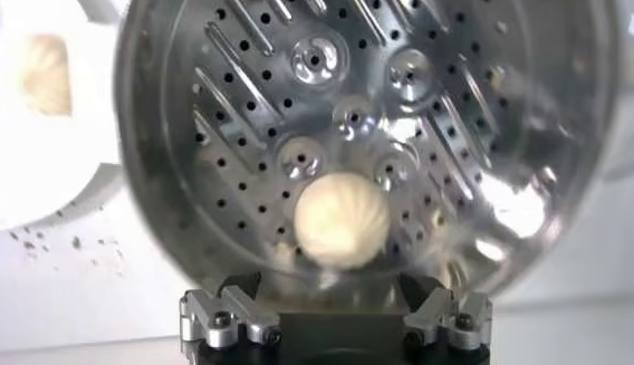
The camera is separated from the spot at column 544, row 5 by 246 mm.
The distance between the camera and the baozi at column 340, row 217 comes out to 262 mm.
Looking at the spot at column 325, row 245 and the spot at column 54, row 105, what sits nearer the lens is the spot at column 325, row 245.
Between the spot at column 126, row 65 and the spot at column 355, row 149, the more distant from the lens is the spot at column 355, row 149.
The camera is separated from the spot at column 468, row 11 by 265 mm.
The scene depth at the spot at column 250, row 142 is 281 mm.
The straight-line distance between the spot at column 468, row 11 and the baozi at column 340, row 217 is 170 mm.
